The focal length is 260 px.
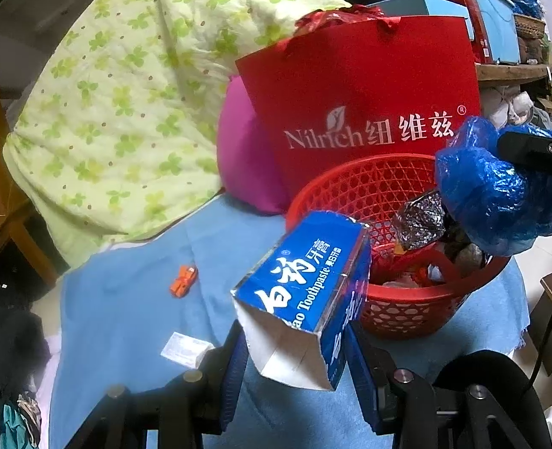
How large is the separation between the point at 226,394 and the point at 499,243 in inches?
5.62

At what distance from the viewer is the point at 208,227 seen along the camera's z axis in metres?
0.657

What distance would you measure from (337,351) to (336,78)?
29.6 cm

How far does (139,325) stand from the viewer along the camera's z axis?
445 mm

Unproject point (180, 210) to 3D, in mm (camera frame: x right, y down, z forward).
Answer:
(-336, -55, 884)

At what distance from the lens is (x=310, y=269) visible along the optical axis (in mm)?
106

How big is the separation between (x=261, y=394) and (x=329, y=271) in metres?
0.225

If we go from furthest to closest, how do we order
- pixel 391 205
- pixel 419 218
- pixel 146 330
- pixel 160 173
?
pixel 160 173 → pixel 146 330 → pixel 391 205 → pixel 419 218

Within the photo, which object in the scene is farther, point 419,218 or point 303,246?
point 419,218

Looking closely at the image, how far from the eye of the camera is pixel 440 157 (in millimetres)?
122

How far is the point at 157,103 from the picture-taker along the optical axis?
90.0 centimetres

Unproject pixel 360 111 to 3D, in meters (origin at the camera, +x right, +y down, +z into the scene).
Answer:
(0.103, -0.145, 0.296)

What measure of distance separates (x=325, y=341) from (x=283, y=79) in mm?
332

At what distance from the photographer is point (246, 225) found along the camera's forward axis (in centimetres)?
58.7

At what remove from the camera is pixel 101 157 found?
0.865 metres

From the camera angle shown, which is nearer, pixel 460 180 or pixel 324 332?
pixel 324 332

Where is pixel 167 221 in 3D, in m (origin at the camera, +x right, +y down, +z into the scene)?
(-0.377, -0.017, 0.857)

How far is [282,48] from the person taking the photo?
271 mm

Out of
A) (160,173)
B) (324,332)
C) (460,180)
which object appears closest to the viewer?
(324,332)

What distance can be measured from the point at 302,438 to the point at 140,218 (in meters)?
0.880

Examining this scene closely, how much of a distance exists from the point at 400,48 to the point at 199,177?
0.827 meters

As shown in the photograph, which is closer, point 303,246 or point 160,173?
point 303,246

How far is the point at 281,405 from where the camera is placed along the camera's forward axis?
0.232m
